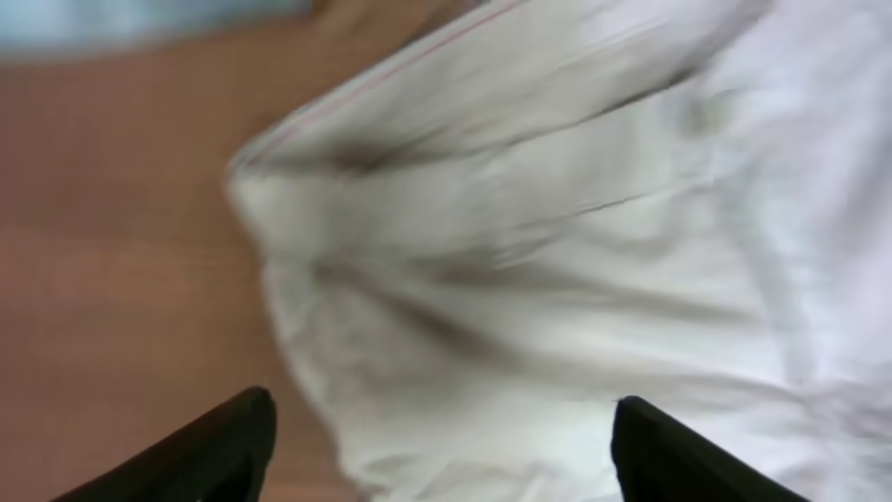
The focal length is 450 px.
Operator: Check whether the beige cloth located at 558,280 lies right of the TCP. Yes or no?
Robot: Yes
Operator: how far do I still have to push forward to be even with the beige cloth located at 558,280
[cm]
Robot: About 13.8 cm
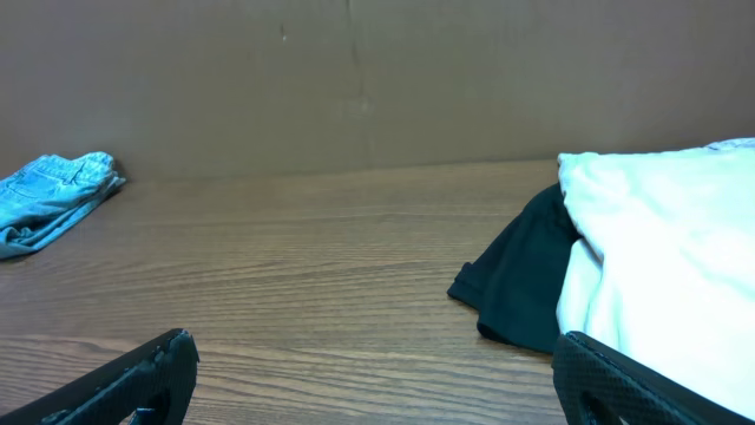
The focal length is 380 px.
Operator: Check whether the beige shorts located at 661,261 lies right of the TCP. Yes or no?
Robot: Yes
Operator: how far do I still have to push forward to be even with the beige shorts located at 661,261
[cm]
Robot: About 17.1 cm
